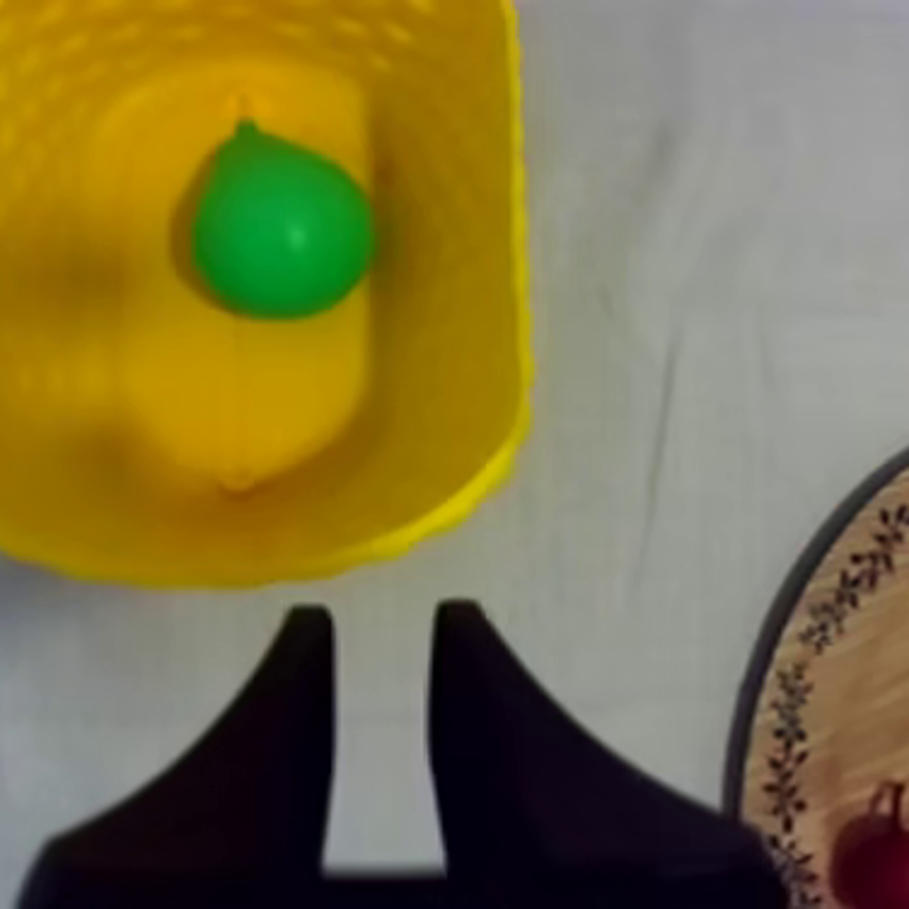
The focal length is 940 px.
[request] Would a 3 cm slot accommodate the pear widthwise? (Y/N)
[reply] N
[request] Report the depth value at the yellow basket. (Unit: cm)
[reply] about 33.7 cm
